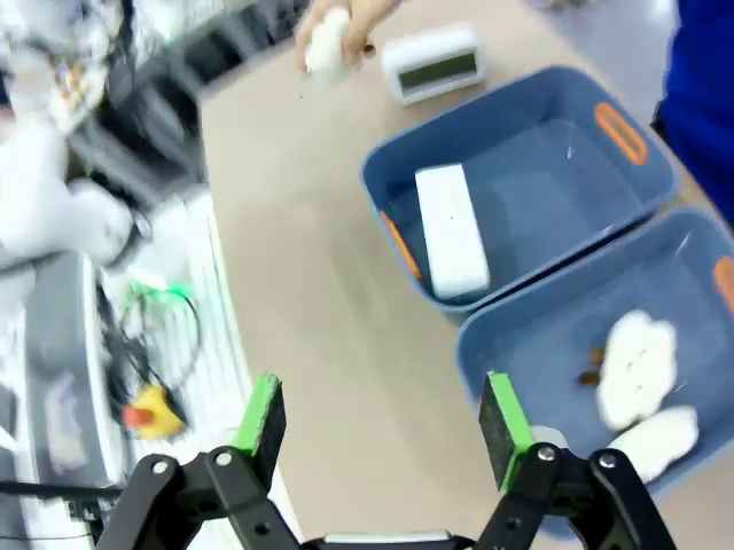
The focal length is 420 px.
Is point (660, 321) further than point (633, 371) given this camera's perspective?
Yes

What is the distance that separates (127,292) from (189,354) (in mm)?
177

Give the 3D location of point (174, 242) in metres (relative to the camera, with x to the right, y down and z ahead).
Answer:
(-0.388, -0.079, 0.770)

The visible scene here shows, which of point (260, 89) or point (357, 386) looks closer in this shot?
point (357, 386)

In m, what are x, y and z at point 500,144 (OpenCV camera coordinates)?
(0.160, -0.166, 0.468)

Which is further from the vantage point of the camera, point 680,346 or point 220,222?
point 220,222

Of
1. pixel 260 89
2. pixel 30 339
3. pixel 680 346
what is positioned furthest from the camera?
pixel 30 339

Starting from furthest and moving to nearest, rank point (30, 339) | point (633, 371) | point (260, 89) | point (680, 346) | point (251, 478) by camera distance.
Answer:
point (30, 339) → point (260, 89) → point (680, 346) → point (633, 371) → point (251, 478)

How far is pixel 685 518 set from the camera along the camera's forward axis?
0.27 metres

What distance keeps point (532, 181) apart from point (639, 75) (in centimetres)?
168.5

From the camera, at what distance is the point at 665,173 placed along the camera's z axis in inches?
12.63

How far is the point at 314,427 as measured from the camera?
1.414ft

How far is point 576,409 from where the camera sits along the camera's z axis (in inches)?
13.58

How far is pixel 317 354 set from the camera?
462 mm

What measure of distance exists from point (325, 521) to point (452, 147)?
435 mm

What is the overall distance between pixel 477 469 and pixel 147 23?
6.339ft

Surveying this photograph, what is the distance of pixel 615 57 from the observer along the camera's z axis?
1.53 metres

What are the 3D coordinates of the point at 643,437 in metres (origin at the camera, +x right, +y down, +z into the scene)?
(0.220, 0.124, 0.265)

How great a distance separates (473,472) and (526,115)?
15.67 inches

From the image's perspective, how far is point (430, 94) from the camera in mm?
531

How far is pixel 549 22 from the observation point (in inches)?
69.25

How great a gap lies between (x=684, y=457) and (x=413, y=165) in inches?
15.94

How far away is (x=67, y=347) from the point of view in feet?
2.53
